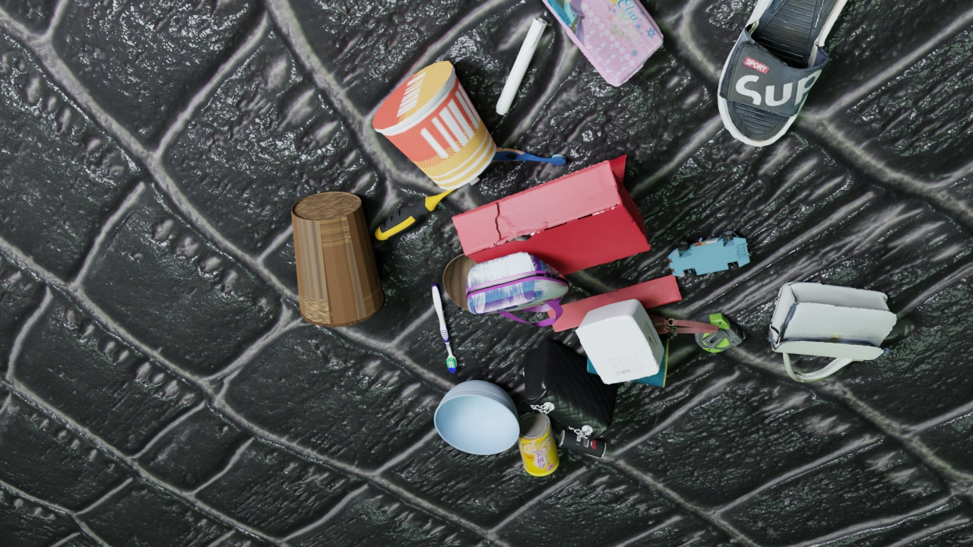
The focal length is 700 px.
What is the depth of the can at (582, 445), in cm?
127.0
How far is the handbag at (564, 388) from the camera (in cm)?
114.2
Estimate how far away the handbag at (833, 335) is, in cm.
103.1
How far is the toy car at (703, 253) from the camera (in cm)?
99.4
